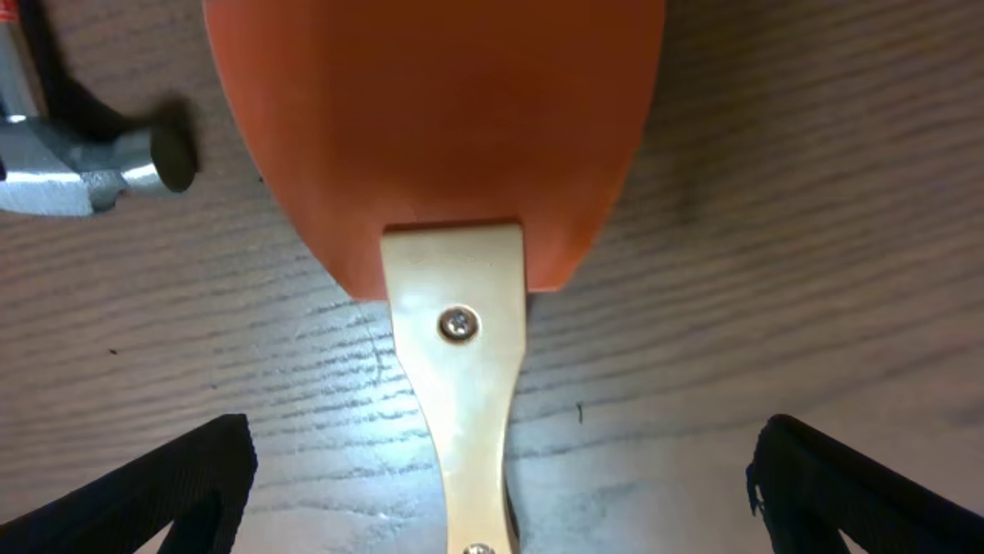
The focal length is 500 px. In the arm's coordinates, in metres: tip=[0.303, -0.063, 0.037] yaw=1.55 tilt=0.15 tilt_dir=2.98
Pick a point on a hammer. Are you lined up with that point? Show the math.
Hammer: at (66, 174)
Going straight down, the gripper lands at: (484, 372)
Error right in the picture ~ -0.096 m
Error up in the picture ~ 0.050 m
Picture right, in the arm's axes = (cos(yaw), sin(yaw)) = (cos(1.55), sin(1.55)) = (0.021, 1.000)
Picture up, in the arm's axes = (-sin(yaw), cos(yaw)) = (-1.000, 0.021)
Move = error right * picture right + error up * picture up = -0.096 * (0.021, 1.000) + 0.050 * (-1.000, 0.021) = (-0.052, -0.095) m
New position = tip + move = (0.303, -0.063) + (-0.052, -0.095) = (0.251, -0.158) m
Distance to move = sqrt((-0.052)**2 + (-0.095)**2) = 0.108 m
Lined up (within 0.02 m)? 0.108 >= 0.02, so no
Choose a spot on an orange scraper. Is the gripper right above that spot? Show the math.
Orange scraper: at (442, 114)
Going straight down, the gripper lands at: (484, 372)
Error right in the picture ~ -0.009 m
Error up in the picture ~ 0.063 m
Picture right, in the arm's axes = (cos(yaw), sin(yaw)) = (cos(1.55), sin(1.55)) = (0.021, 1.000)
Picture up, in the arm's axes = (-sin(yaw), cos(yaw)) = (-1.000, 0.021)
Move = error right * picture right + error up * picture up = -0.009 * (0.021, 1.000) + 0.063 * (-1.000, 0.021) = (-0.063, -0.008) m
New position = tip + move = (0.303, -0.063) + (-0.063, -0.008) = (0.240, -0.071) m
Distance to move = sqrt((-0.063)**2 + (-0.008)**2) = 0.064 m
Lined up (within 0.02 m)? 0.064 >= 0.02, so no
